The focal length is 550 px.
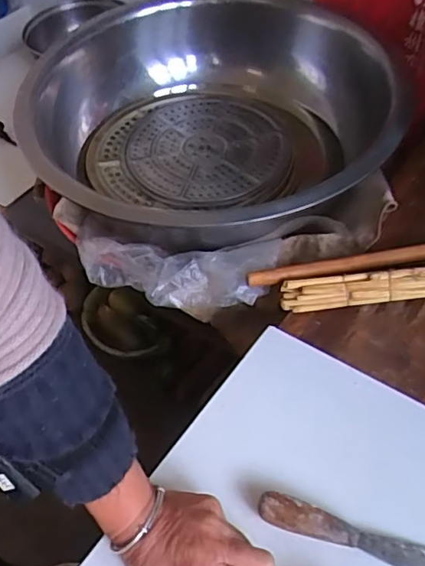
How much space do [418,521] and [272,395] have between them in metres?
0.173

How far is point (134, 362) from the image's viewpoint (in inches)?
53.36

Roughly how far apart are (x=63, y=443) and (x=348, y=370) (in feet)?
1.036

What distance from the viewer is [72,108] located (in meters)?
0.779

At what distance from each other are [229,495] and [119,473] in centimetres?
13.6

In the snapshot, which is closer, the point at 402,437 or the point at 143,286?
the point at 402,437

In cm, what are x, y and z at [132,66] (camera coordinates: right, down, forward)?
(-13.9, -37.2, 95.9)

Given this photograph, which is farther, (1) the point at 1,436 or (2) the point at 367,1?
(2) the point at 367,1

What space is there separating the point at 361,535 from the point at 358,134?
2.019 feet

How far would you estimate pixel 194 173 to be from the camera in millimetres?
871

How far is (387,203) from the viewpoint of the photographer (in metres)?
0.709

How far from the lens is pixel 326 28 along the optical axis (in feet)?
2.900

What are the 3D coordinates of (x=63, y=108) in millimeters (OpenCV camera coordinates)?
(-210, -245, 778)

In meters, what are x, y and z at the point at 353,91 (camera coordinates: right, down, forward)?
(0.206, -0.280, 0.839)

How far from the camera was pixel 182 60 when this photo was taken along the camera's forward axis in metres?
0.976

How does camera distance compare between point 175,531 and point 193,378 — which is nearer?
point 175,531

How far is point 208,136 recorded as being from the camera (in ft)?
3.058

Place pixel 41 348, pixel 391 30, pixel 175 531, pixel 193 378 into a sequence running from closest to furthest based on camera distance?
1. pixel 41 348
2. pixel 175 531
3. pixel 391 30
4. pixel 193 378

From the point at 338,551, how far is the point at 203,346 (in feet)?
2.799

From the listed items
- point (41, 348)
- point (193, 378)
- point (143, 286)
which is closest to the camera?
point (41, 348)

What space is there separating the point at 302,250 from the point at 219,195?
0.191 m

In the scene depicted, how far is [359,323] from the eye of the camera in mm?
620

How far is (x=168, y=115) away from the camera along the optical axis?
964 millimetres
